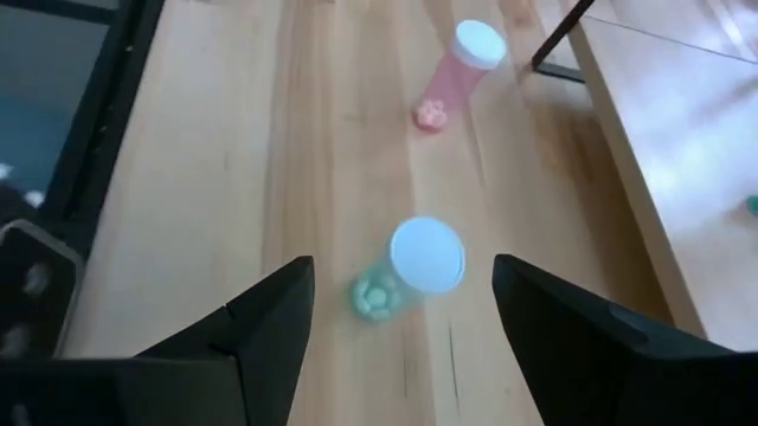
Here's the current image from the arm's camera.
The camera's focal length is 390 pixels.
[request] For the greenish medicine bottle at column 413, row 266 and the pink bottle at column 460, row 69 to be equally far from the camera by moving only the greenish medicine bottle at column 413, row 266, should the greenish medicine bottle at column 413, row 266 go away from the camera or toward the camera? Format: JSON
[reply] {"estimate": "away from the camera"}
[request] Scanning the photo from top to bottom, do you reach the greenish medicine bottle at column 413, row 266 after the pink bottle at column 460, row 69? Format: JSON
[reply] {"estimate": "yes"}
